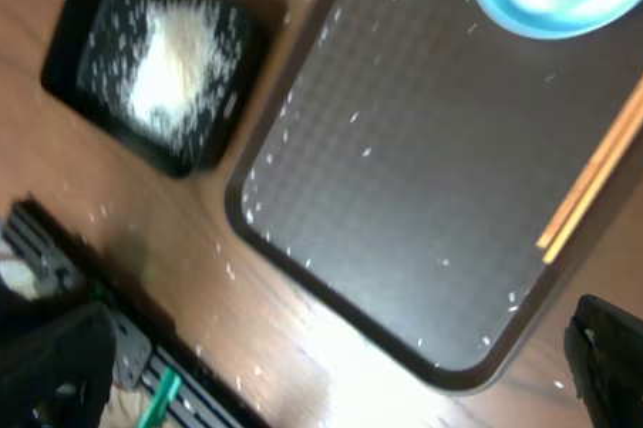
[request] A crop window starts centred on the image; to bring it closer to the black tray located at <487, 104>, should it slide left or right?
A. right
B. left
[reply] A.
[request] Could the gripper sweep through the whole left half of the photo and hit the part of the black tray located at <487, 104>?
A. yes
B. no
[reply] B.
